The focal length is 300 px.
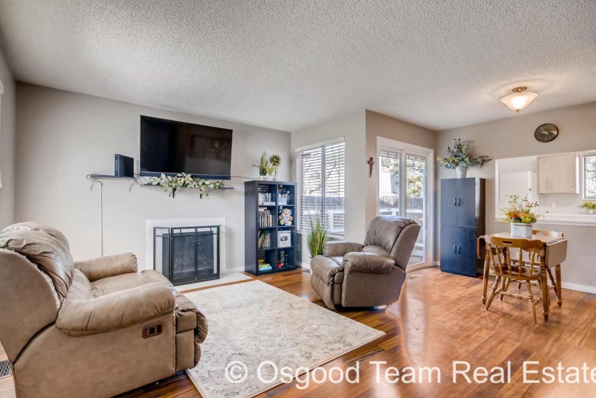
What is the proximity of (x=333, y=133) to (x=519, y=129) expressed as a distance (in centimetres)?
284

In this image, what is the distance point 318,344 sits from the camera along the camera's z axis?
2430 millimetres

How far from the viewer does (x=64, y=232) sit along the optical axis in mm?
3674

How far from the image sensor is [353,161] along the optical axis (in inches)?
177

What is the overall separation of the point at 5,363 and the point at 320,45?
11.3ft

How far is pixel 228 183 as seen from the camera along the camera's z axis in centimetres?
503

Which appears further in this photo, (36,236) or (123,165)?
(123,165)

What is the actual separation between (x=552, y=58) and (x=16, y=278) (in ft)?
14.0

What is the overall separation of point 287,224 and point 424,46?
347 cm

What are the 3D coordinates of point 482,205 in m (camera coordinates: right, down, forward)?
(3.04, 0.10, 4.88)

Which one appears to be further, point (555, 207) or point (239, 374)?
point (555, 207)

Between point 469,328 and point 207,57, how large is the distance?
11.4 feet

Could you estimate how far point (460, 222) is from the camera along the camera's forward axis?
483 centimetres

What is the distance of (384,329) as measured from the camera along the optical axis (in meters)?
2.71

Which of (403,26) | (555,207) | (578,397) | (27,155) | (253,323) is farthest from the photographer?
(555,207)

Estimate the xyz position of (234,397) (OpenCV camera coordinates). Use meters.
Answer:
(-0.38, 1.19, 1.81)

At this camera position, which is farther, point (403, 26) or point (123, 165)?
point (123, 165)

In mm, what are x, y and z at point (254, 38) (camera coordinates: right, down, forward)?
(-356, -1322, 2469)

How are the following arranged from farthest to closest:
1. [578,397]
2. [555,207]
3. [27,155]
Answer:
[555,207] → [27,155] → [578,397]

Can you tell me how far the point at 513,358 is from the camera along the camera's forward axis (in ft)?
7.26

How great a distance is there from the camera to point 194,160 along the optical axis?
4.46 metres

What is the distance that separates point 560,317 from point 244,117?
15.4 feet

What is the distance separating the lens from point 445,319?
116 inches
